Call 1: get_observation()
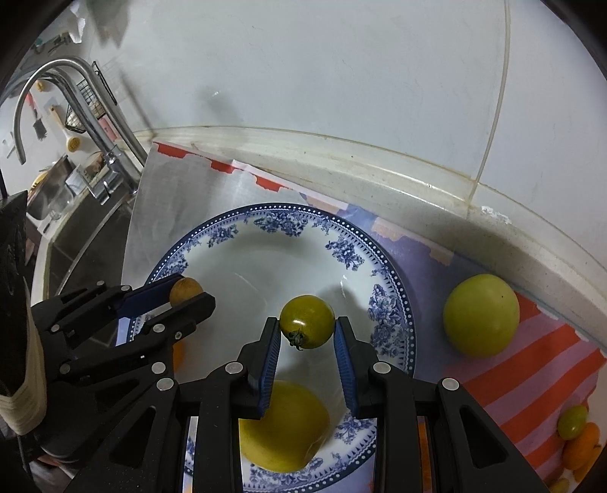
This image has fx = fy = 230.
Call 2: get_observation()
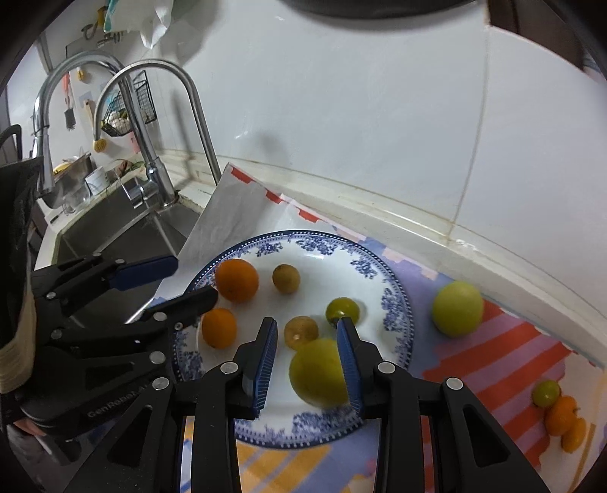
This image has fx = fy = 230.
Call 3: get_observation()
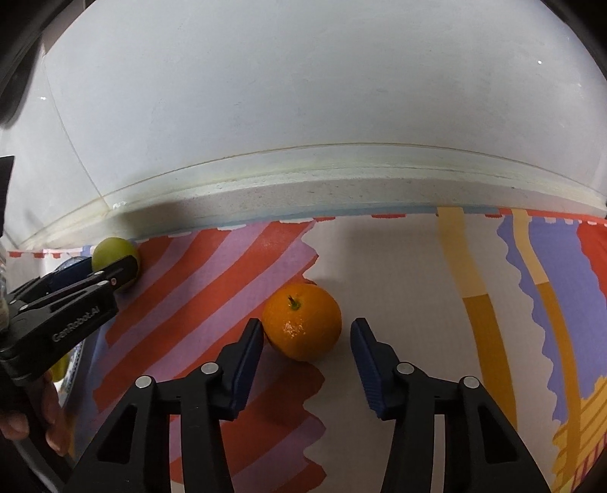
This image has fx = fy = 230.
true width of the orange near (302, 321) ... 0.039 m.
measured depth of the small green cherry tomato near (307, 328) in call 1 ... 0.107 m.
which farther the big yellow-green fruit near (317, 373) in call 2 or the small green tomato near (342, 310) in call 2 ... The small green tomato.
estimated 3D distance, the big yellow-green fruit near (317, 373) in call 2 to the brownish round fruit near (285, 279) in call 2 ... 0.101 m.
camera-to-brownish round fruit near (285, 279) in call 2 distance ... 0.210 m.
